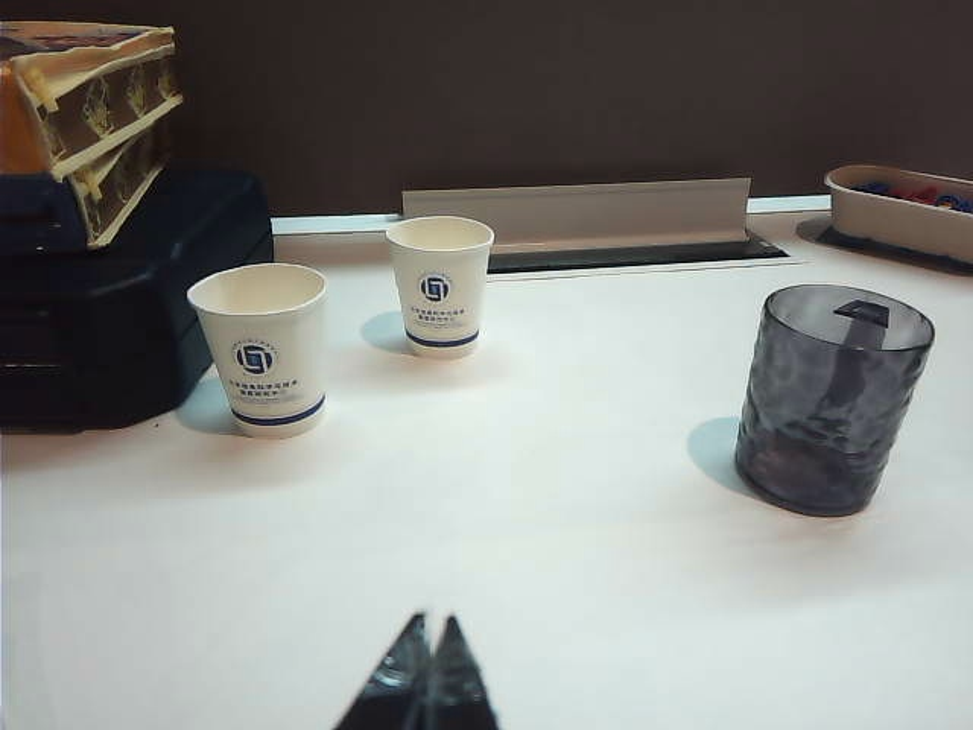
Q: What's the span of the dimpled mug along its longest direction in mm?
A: roughly 124mm
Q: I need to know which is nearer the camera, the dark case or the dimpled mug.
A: the dimpled mug
